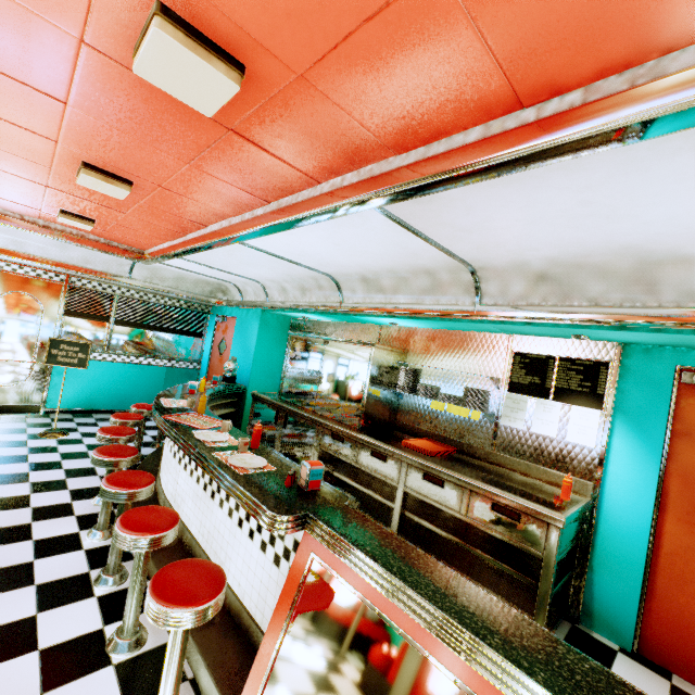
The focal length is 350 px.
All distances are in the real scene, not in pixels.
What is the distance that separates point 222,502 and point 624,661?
3556 mm

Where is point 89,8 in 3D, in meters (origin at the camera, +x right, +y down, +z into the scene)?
(-0.97, -1.28, 1.31)

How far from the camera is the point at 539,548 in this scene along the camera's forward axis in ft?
9.14

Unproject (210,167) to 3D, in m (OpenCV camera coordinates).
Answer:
(-0.96, -1.25, 2.42)

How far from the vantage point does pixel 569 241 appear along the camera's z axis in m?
2.35

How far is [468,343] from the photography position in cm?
438

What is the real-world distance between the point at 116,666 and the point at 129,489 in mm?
1047

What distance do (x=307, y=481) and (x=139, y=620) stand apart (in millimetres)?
1596

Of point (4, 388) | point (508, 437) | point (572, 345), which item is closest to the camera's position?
point (572, 345)

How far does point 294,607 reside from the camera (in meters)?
1.87

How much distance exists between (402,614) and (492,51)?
7.28 ft

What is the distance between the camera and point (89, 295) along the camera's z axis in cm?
689

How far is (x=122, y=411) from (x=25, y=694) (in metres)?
6.43

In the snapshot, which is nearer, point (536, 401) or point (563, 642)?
point (563, 642)

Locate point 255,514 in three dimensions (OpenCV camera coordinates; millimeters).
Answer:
(-547, 993, 2070)

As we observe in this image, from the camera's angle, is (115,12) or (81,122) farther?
(81,122)

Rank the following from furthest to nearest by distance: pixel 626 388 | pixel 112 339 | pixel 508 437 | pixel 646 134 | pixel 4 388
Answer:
pixel 112 339 → pixel 4 388 → pixel 508 437 → pixel 626 388 → pixel 646 134

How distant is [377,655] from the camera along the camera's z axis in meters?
1.52

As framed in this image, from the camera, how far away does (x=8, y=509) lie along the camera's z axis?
3.47m

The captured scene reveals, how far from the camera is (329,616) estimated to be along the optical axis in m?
1.73

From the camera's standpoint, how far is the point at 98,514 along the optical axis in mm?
3662

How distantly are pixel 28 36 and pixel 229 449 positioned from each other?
8.70 ft
